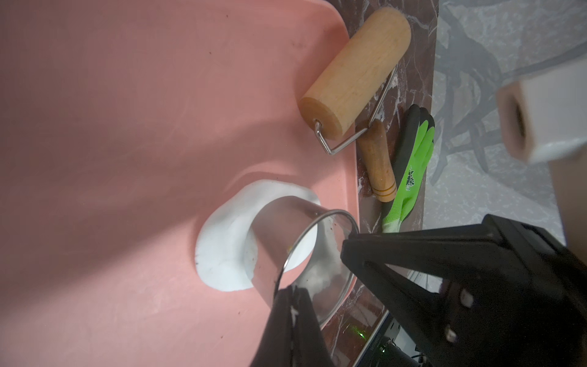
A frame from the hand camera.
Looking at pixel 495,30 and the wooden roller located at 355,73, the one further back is pixel 495,30.
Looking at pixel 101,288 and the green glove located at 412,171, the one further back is the green glove located at 412,171.
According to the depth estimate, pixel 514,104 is 8.4 cm from the camera.
